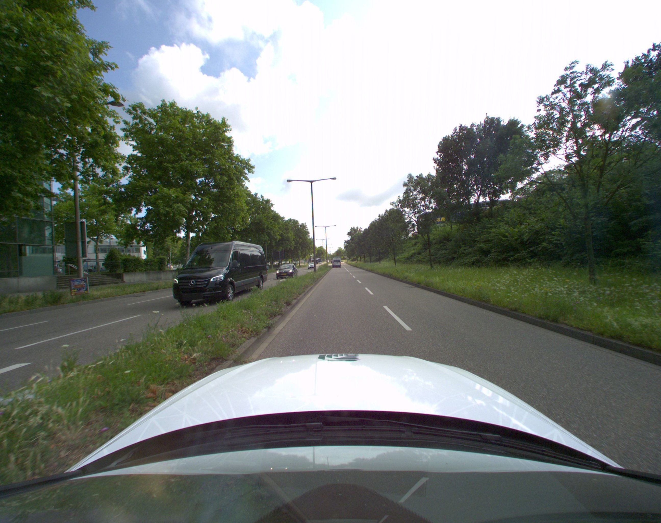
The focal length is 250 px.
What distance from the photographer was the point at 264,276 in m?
14.7

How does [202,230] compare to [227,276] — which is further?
[202,230]

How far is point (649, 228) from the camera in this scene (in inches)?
403

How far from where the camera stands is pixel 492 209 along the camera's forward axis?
89.9 feet

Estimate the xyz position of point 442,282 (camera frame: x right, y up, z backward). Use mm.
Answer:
(5244, -1078, -12052)

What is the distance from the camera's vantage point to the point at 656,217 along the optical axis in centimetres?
1028

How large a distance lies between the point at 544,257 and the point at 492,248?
4256 millimetres

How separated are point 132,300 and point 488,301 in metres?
16.4

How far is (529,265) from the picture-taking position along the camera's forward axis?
1400 cm

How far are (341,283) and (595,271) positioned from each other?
1282 centimetres

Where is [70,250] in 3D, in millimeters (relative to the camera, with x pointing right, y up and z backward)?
(-23186, 820, -21649)

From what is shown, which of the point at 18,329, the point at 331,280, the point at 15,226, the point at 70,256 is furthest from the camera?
the point at 70,256

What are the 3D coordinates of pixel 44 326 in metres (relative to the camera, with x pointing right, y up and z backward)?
(-8.54, -1.93, -7.27)

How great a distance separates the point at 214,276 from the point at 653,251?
16.8 m

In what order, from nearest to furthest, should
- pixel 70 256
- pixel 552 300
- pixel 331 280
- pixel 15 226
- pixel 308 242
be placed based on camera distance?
pixel 552 300
pixel 15 226
pixel 331 280
pixel 70 256
pixel 308 242

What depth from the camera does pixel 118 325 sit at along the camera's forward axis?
21.9 feet

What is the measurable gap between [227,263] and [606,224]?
19.5 metres

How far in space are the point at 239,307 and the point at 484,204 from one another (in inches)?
1088

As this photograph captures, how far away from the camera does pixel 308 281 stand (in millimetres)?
15113

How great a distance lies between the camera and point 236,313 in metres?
5.74

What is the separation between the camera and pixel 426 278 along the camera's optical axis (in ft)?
46.5

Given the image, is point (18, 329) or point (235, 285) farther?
point (235, 285)

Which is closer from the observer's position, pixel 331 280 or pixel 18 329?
pixel 18 329
